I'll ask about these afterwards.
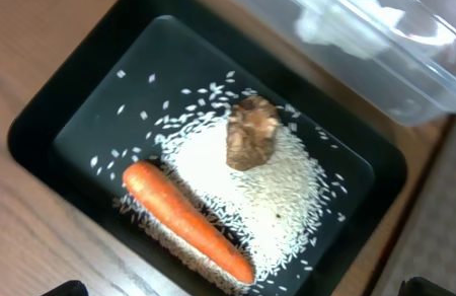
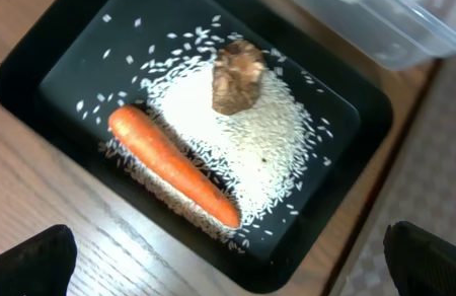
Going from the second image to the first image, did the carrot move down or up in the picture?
Down.
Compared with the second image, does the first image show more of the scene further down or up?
Up.
